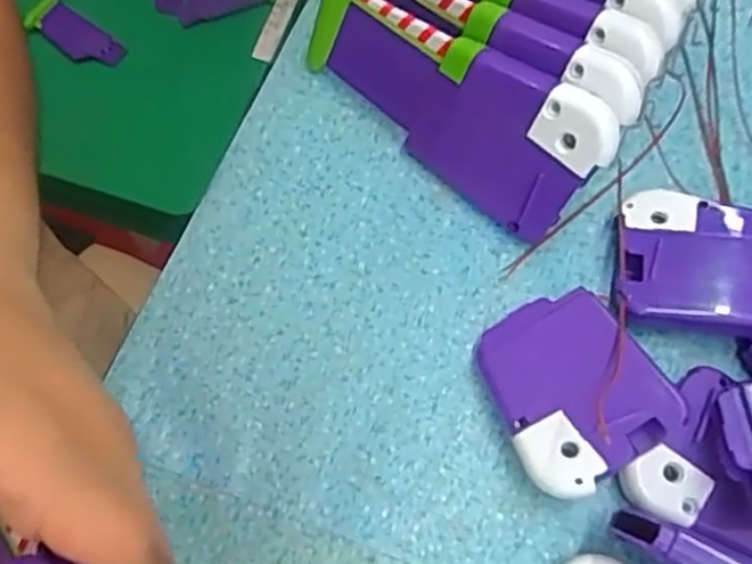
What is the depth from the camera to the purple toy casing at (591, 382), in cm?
24.5
